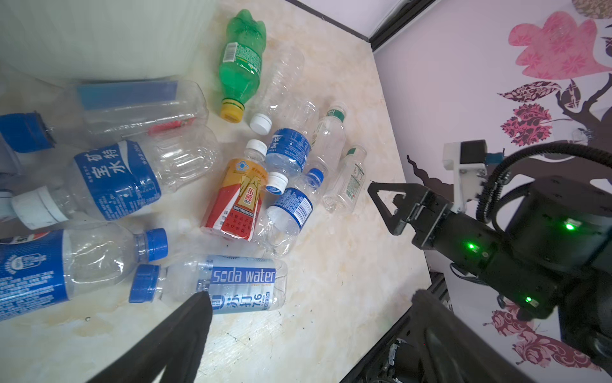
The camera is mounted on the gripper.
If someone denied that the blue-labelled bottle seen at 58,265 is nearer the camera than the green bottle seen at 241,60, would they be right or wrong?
wrong
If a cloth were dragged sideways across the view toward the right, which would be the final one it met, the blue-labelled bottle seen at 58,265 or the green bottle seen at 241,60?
the green bottle
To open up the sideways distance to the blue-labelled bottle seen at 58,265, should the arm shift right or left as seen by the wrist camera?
right
